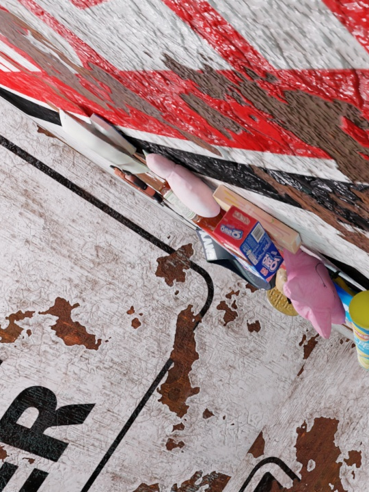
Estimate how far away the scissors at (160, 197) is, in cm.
124.3
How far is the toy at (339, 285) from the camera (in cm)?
140.0
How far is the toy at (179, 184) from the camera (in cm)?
111.3
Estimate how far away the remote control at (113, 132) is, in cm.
121.0
